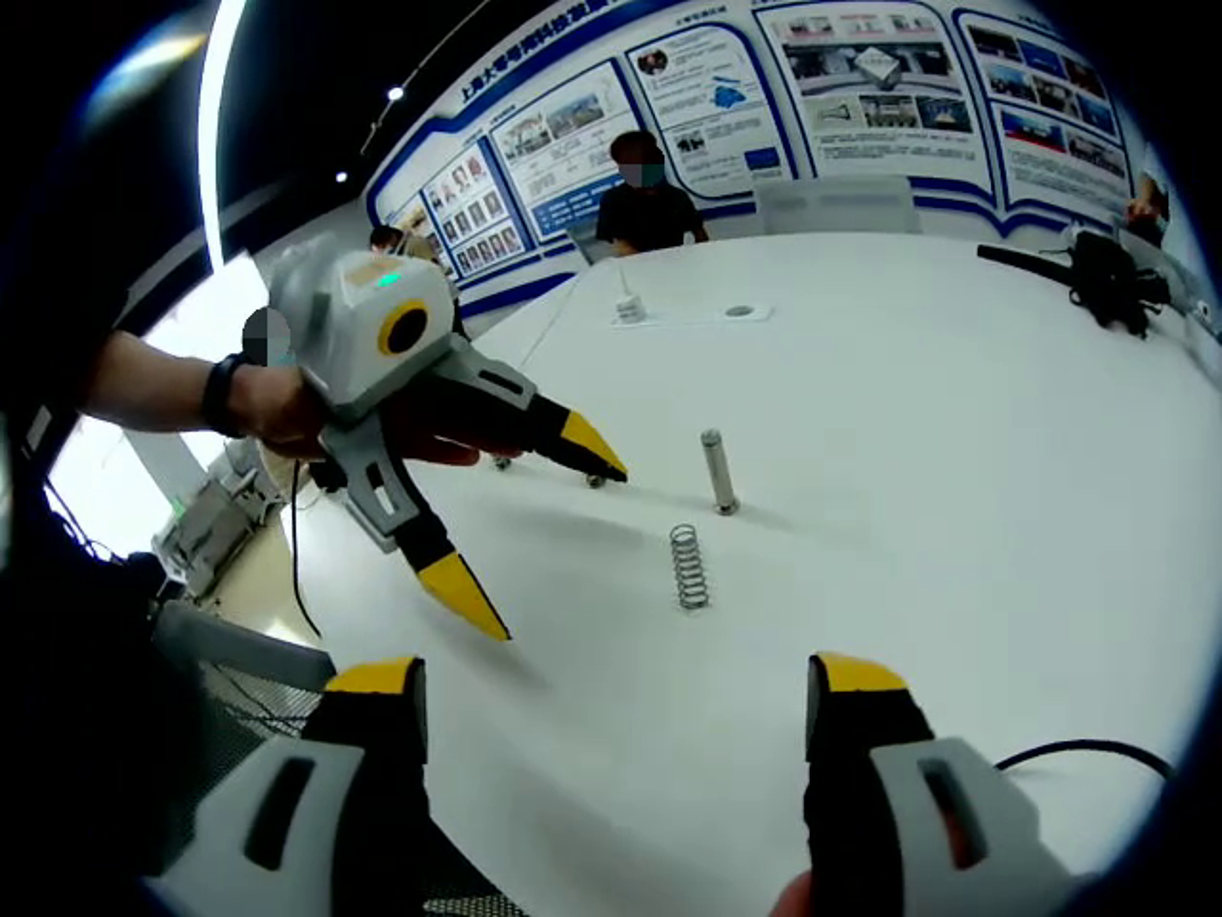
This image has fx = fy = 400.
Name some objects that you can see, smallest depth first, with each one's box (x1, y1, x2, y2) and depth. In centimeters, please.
- metal spring: [670, 523, 710, 611], 21.1 cm
- small metal part: [701, 430, 741, 516], 24.4 cm

